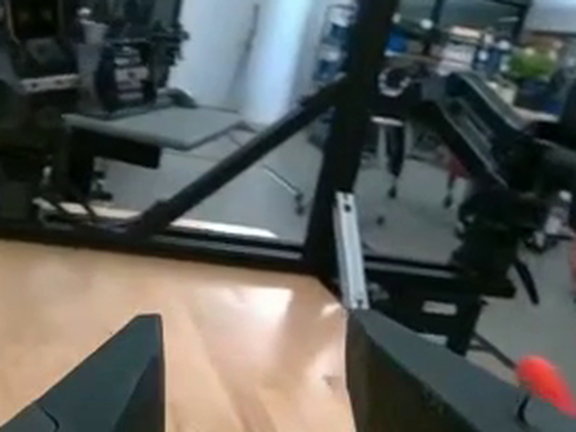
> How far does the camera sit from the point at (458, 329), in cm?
roughly 89.6 centimetres
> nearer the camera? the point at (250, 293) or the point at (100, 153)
the point at (250, 293)
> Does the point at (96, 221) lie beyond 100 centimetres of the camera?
no
